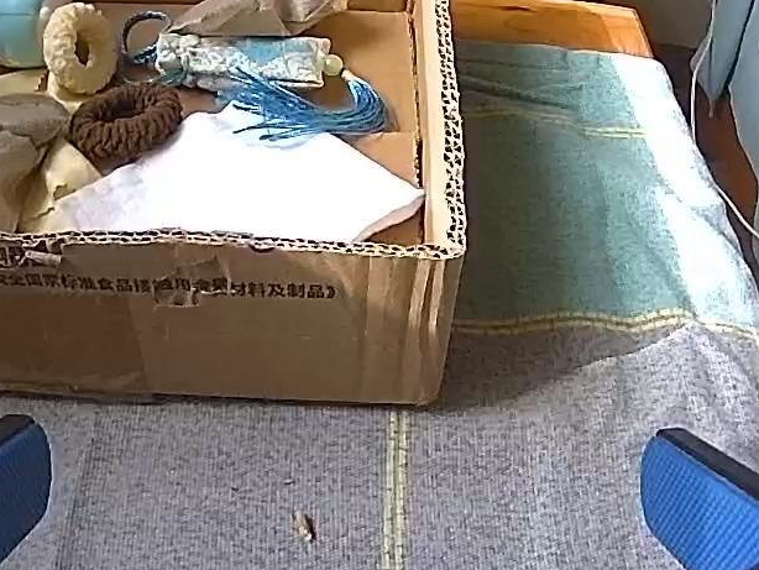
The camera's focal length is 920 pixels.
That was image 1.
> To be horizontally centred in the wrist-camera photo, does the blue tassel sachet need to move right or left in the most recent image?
right
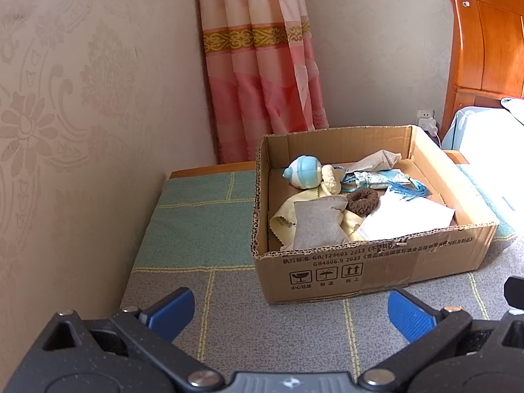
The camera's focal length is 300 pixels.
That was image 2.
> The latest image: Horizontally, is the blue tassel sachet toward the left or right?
right
